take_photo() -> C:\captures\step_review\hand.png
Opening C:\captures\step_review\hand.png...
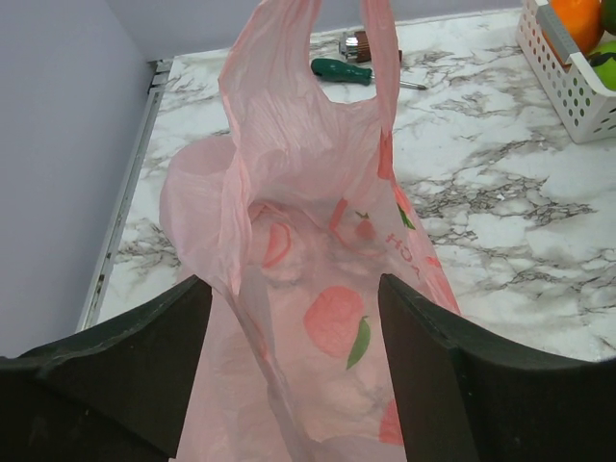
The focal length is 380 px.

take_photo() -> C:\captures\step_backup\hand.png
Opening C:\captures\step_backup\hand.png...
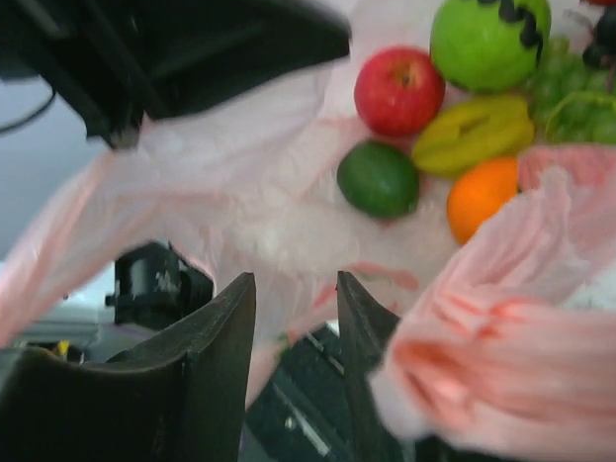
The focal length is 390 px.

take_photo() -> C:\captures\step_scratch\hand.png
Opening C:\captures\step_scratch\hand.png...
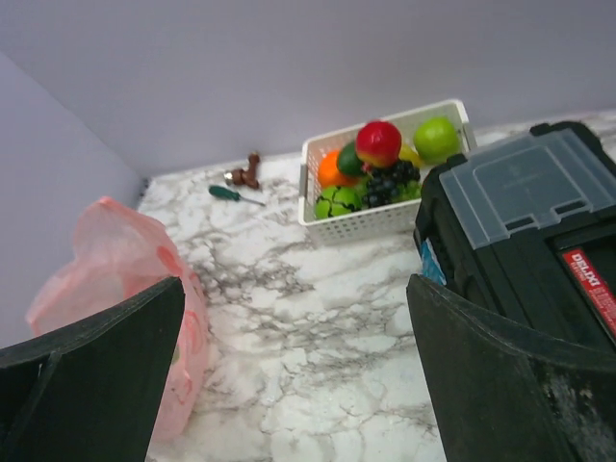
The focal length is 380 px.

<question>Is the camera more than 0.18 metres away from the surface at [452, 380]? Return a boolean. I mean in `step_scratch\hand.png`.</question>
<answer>false</answer>
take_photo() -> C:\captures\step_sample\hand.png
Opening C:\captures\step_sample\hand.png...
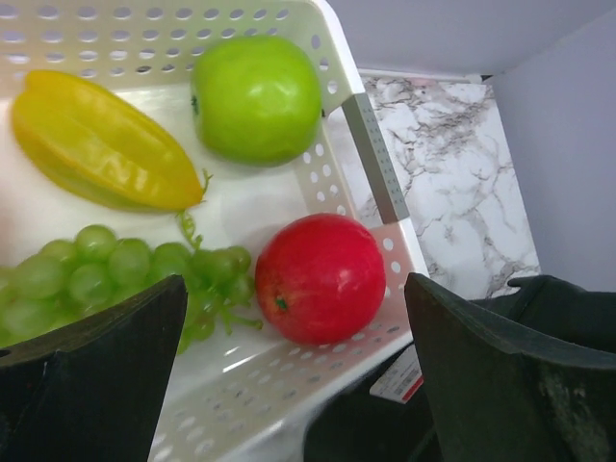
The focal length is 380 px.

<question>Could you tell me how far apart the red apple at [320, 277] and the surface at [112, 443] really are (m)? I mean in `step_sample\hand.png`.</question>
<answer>about 0.126 metres</answer>
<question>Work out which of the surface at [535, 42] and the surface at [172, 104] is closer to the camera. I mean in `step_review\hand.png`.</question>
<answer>the surface at [535, 42]</answer>
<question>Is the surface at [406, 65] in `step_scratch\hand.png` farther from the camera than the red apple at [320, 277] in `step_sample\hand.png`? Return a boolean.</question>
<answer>true</answer>
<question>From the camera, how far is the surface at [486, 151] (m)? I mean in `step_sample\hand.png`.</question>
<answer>about 0.425 metres</answer>
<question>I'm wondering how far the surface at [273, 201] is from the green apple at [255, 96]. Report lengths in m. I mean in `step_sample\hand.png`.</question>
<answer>about 0.089 metres</answer>
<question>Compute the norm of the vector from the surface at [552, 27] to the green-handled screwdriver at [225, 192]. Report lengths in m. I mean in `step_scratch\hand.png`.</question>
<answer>about 0.662 metres</answer>
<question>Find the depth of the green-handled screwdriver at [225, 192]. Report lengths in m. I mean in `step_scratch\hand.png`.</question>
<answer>about 0.854 metres</answer>
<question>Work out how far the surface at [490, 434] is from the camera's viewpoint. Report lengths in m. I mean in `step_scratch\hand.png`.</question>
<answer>about 0.079 metres</answer>
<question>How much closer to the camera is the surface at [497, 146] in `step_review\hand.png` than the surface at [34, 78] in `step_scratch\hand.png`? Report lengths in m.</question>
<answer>0.387 metres</answer>
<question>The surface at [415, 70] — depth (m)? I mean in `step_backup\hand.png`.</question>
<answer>about 0.316 metres</answer>
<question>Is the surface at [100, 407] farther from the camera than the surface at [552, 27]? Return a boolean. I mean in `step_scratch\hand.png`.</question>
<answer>false</answer>
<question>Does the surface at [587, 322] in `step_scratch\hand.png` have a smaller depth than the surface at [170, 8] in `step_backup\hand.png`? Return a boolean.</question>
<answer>false</answer>
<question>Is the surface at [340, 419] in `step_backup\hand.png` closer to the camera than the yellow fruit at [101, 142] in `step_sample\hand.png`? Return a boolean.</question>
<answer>false</answer>
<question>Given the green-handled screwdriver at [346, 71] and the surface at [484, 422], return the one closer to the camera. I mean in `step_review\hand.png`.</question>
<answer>the surface at [484, 422]</answer>
